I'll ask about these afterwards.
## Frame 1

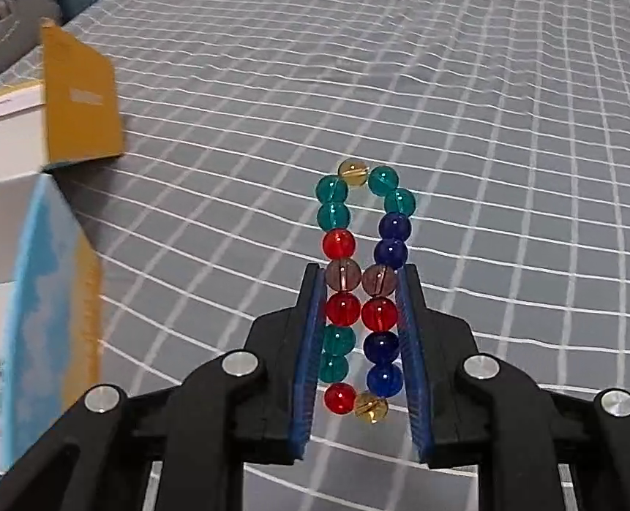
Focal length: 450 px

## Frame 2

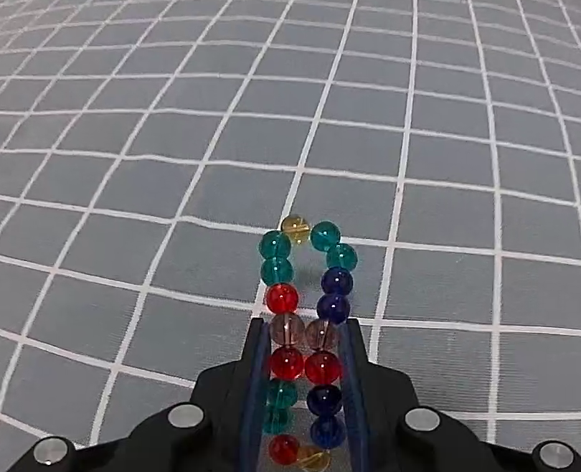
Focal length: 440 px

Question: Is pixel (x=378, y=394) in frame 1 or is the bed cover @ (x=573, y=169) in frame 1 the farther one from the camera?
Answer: bed cover @ (x=573, y=169) in frame 1

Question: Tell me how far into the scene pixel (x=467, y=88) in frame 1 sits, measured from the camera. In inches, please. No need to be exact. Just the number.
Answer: 22

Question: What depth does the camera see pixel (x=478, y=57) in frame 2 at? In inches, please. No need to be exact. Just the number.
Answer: 11

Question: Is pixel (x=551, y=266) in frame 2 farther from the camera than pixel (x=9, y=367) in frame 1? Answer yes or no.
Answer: No

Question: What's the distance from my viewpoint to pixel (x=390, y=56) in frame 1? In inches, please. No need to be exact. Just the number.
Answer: 24

